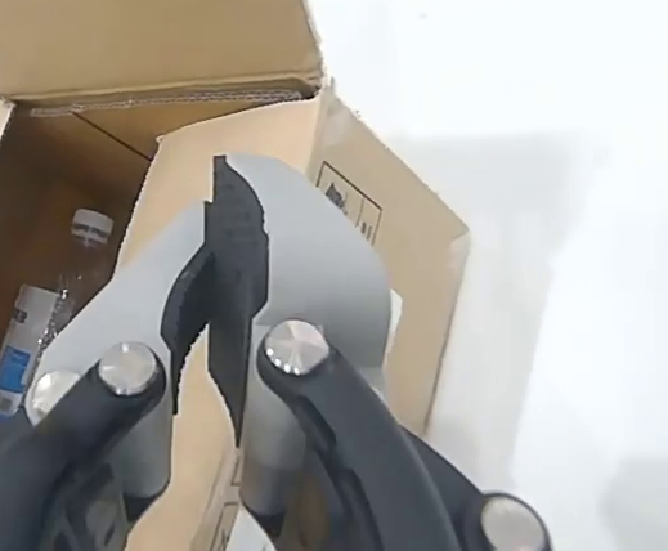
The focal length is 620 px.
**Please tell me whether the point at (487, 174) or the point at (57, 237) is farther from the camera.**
point at (57, 237)

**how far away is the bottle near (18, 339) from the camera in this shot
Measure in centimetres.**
40.8

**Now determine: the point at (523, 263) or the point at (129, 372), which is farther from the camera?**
point at (523, 263)

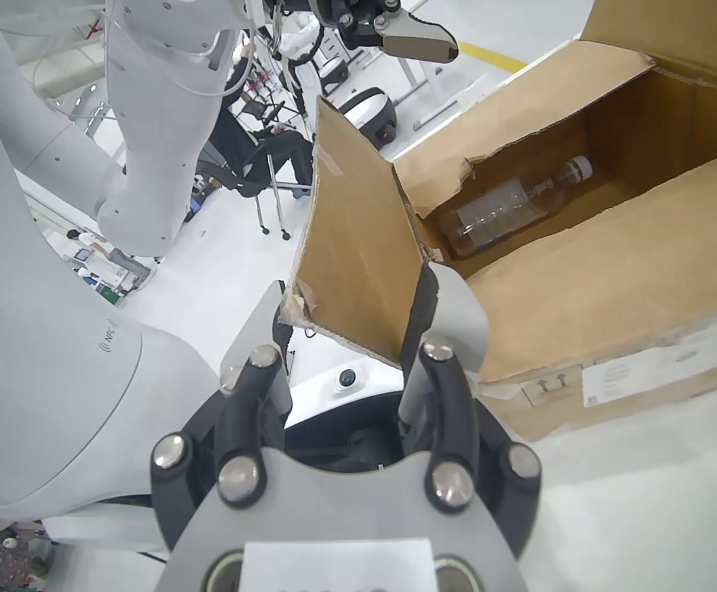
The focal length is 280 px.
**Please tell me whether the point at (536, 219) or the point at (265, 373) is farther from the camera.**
point at (536, 219)

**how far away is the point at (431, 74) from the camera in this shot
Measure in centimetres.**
192.6

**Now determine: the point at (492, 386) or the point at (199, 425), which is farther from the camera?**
point at (492, 386)

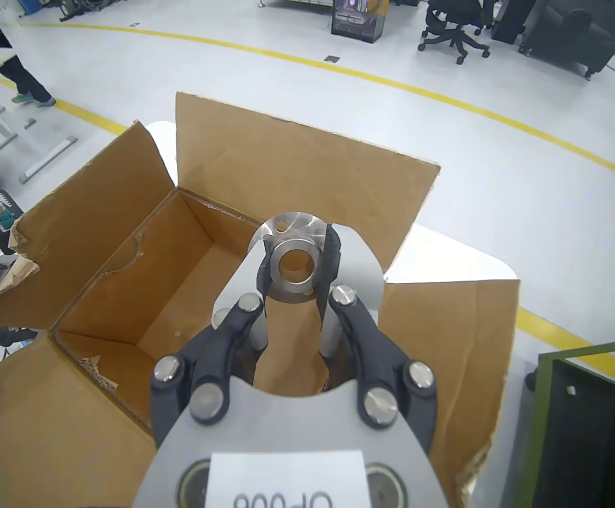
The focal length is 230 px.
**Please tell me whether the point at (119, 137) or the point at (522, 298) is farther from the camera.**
point at (522, 298)

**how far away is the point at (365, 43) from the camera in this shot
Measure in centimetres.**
212.8

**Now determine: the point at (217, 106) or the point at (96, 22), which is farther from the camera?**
point at (96, 22)

